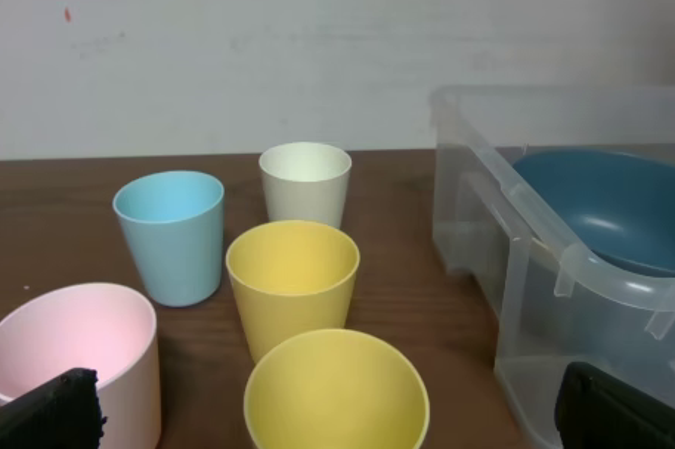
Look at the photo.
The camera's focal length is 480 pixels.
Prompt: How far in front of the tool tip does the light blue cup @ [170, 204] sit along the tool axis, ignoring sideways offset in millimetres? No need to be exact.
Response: 262 mm

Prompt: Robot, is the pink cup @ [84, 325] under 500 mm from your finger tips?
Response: Yes

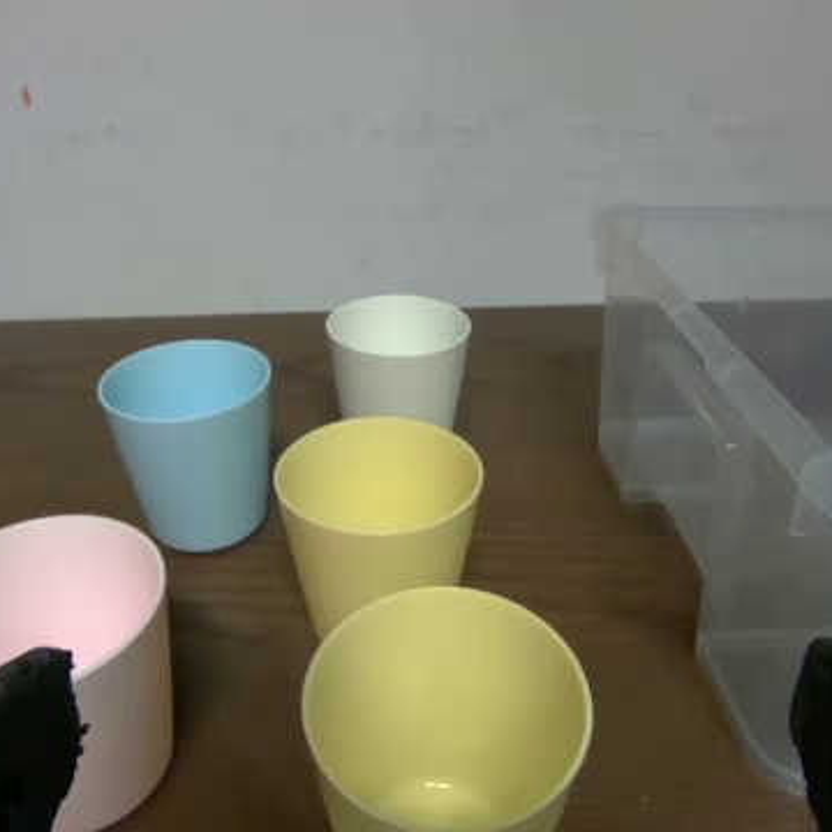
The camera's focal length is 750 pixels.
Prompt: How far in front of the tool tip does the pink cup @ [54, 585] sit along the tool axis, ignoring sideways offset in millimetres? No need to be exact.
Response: 136 mm

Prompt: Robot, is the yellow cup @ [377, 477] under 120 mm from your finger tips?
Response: No

